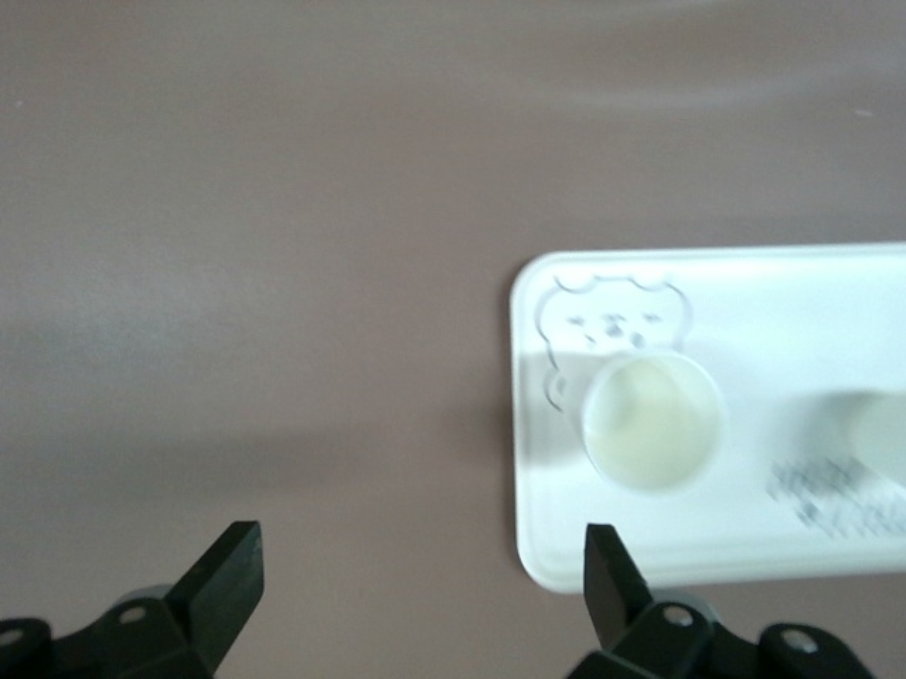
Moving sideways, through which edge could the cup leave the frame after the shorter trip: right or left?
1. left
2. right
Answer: 2
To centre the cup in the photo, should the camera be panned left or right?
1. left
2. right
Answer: 2
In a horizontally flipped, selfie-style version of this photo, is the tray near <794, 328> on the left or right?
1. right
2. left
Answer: 2
